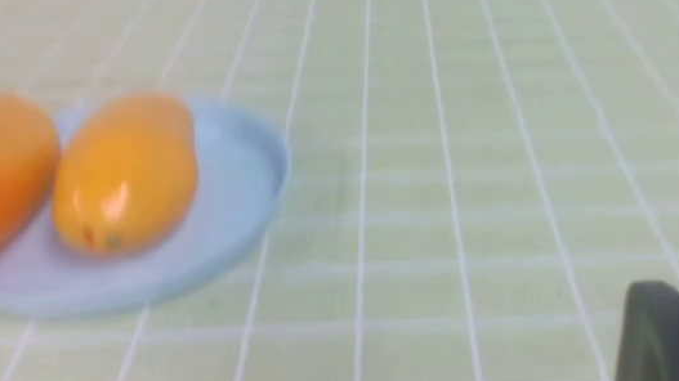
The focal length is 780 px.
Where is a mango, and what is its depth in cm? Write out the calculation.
Location: (126, 170)
Edge pixels: (57, 174), (197, 174)
Size in pixels = 197 - 57 = 140 px
Actual size ≈ 7.0 cm
Depth = focal length * actual size / size in pixels = 780 * 7.0 / 140 = 39.0 cm
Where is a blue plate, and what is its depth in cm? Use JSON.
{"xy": [35, 279], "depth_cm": 39.5}
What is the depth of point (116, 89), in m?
0.588
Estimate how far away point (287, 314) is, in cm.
36.9
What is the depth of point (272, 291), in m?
0.384
